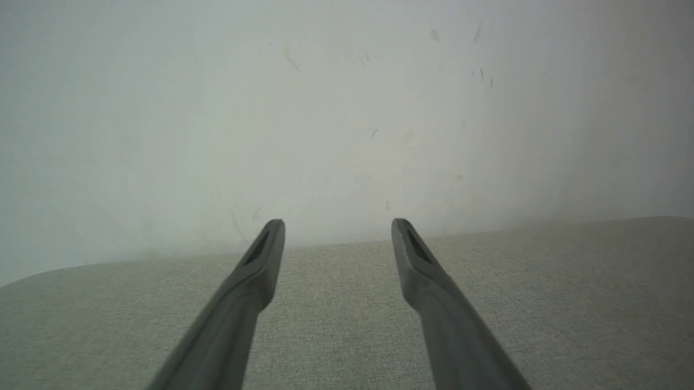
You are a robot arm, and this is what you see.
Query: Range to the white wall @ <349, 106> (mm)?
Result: 406 millimetres
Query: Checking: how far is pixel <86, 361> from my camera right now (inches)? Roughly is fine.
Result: 8 inches
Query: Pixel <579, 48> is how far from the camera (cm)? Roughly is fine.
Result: 40 centimetres
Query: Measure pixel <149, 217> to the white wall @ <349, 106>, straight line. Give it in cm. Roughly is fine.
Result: 38 centimetres
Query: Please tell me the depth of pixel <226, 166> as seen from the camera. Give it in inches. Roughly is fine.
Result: 17 inches
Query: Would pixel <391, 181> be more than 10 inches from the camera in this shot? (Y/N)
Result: Y
